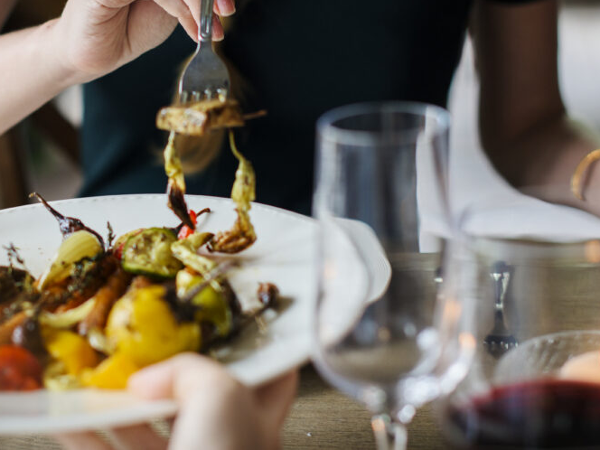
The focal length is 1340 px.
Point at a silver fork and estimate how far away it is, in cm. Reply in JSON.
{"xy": [205, 57], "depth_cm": 90.9}
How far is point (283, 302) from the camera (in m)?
0.821
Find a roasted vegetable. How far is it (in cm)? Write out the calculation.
Location: (243, 208)
Opposite edges: (232, 132), (233, 252)
Size in the image = √((233 − 232)² + (252 − 132)²) = 120 px
Physical size ≈ 8.0 cm
Distance from the camera = focal length × physical size / size in the image = 1340 × 8.0 / 120 = 89.3 cm
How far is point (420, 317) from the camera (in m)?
0.694
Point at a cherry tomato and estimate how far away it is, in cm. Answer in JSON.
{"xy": [4, 369], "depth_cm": 74.6}
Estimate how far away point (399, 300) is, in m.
0.698
